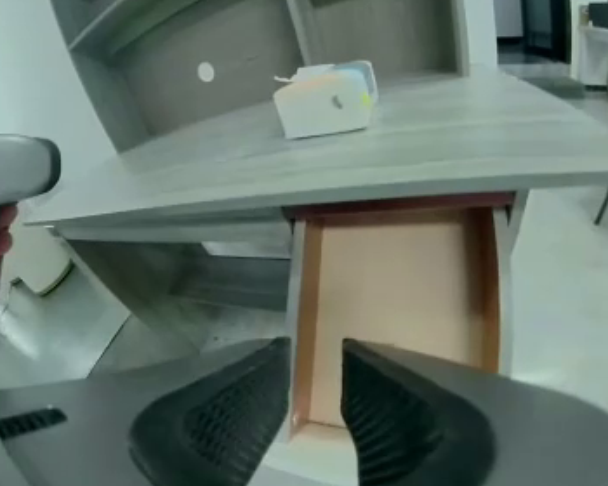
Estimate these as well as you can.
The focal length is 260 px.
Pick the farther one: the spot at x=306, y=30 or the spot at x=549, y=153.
the spot at x=306, y=30
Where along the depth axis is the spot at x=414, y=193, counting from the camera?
~5.8 inches
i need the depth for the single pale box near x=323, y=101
~8.6 inches
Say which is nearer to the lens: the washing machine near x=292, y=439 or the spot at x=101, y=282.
not found
